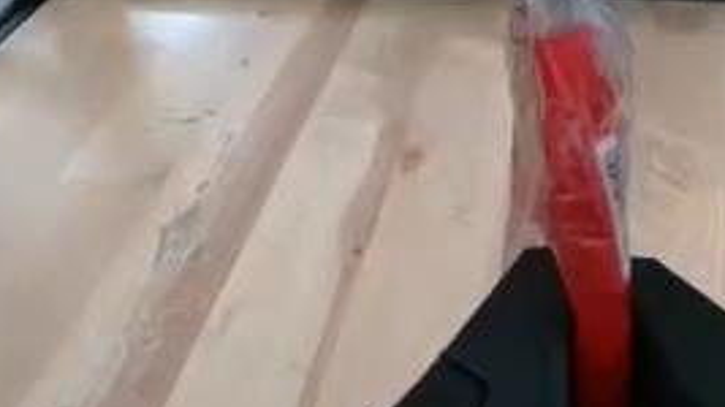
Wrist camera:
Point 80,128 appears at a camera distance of 42 centimetres.
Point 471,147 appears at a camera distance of 37 centimetres.
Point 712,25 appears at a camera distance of 43 centimetres.
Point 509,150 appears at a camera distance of 37 centimetres.
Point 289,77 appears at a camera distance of 43 centimetres.
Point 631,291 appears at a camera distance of 9 centimetres.
